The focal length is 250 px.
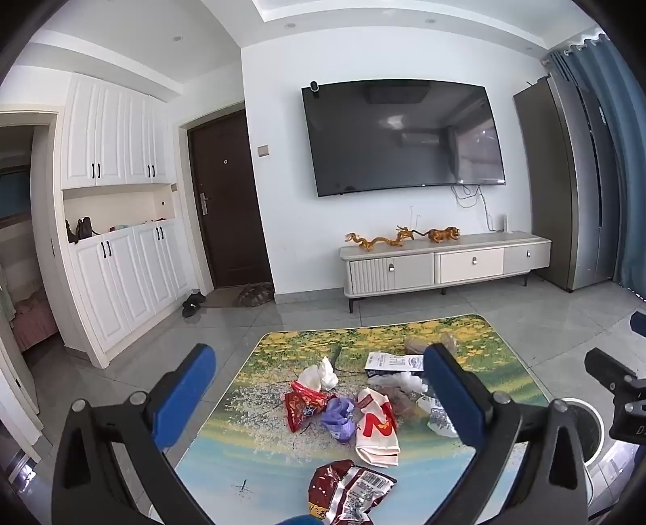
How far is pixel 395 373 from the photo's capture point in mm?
399

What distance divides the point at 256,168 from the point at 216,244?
47.30 inches

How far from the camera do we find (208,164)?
7.932 ft

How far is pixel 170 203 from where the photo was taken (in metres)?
2.317

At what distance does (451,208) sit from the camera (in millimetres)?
1715

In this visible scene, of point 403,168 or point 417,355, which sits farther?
point 403,168

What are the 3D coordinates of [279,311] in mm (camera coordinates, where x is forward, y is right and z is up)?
(1927, -319, -310)

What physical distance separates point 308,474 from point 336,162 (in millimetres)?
1760

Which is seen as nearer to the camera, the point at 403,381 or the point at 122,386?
the point at 403,381

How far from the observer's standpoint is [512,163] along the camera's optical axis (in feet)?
5.002

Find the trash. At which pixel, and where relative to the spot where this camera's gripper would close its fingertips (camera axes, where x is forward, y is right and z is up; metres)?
[347,412], offset (0.178, 0.039, -0.162)

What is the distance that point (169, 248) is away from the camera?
2.213 meters

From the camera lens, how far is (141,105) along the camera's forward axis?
1.606 meters

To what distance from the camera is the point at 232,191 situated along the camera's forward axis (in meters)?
2.463

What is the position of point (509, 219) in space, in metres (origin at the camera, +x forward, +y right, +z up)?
(1.675, 1.672, 0.461)

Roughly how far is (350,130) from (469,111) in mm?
1029

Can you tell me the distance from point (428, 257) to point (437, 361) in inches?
63.66

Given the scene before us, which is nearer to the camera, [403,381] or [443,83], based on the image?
[403,381]
